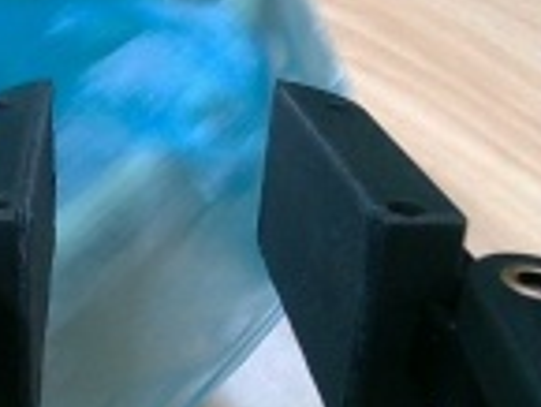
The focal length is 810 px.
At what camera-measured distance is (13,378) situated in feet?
0.24

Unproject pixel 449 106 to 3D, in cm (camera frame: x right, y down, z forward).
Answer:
(8.2, -4.7, 40.9)

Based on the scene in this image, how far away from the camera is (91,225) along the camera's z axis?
116 mm

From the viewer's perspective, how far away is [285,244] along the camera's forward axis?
0.320 ft

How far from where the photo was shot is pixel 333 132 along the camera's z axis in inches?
3.54

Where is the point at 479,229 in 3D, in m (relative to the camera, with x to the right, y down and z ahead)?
(0.084, 0.010, 0.370)

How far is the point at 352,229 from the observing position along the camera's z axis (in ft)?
0.26

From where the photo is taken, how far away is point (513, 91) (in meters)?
0.42

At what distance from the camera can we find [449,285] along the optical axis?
0.08 m

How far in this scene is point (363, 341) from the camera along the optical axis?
80mm

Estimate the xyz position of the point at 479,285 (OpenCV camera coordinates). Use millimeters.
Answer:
(16, 6, 73)

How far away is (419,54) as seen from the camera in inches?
16.91
